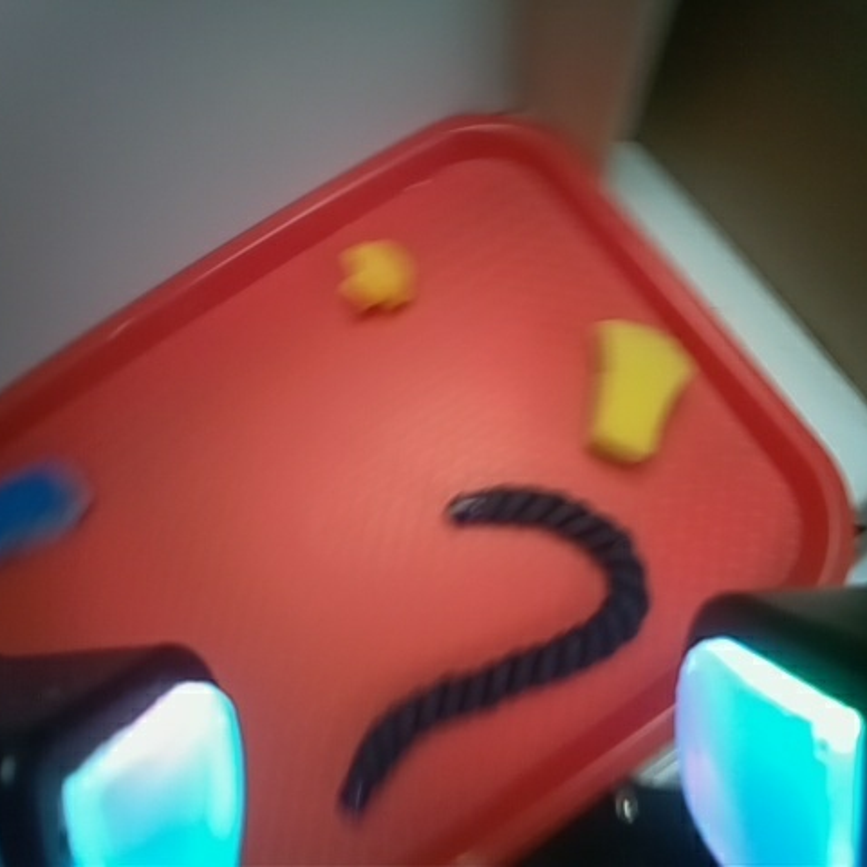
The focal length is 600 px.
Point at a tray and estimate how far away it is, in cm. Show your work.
Pixel: (239, 488)
Opposite edges: (165, 282), (566, 816)
Apparent size = √((566 - 165)² + (816 - 282)²) = 668 px
Actual size ≈ 31.0 cm
Depth = focal length · actual size / apparent size = 600 · 31.0 / 668 = 27.8 cm
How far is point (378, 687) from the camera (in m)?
0.262
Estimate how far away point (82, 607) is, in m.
0.276
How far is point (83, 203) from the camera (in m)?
0.254
